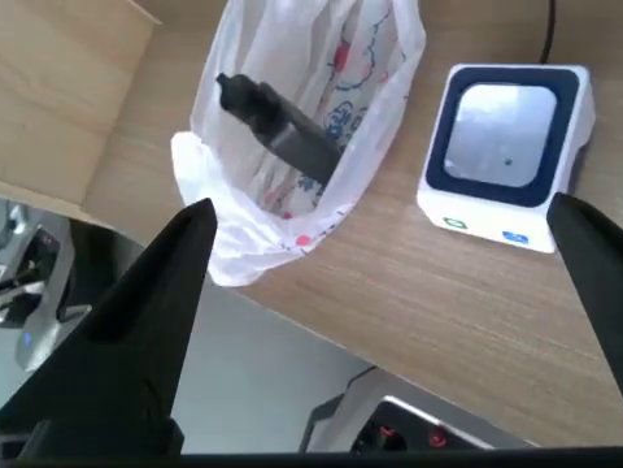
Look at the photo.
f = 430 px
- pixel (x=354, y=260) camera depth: 383 mm
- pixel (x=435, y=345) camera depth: 322 mm
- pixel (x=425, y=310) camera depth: 334 mm
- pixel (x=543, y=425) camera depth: 268 mm
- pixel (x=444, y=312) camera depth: 325 mm
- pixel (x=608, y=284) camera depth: 90 mm
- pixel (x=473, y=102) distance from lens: 291 mm
